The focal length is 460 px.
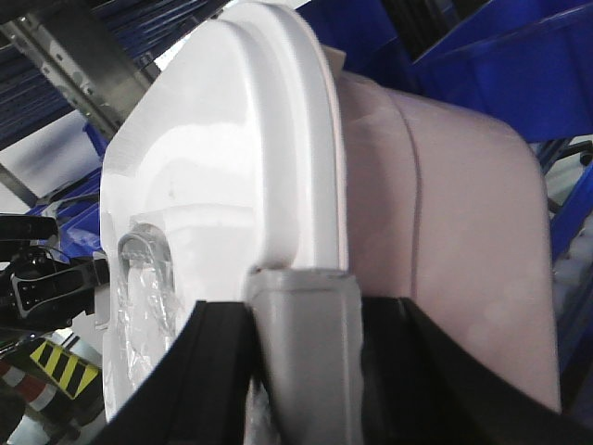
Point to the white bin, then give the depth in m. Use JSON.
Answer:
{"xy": [249, 147], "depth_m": 0.118}

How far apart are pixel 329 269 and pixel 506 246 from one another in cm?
8.1

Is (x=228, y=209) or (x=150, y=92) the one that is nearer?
(x=228, y=209)

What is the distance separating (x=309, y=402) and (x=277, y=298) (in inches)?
0.82

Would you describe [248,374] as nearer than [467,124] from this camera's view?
Yes

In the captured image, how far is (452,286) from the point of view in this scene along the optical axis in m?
0.14

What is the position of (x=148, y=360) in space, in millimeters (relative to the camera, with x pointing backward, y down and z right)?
(-214, 69, -66)

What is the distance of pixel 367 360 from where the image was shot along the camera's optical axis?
3.62 inches

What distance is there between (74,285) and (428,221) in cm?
32.6

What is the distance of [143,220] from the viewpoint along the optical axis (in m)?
0.20

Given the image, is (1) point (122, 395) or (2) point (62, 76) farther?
(2) point (62, 76)

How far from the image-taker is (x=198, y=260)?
15.4 centimetres

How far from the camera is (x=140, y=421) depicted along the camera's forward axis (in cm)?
7.1

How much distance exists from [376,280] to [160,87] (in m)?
0.12

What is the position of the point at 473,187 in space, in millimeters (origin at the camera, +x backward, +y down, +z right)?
(-153, -7, 60)

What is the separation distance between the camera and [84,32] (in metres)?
0.50

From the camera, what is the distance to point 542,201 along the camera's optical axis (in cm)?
17.0

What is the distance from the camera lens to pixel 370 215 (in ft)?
0.43
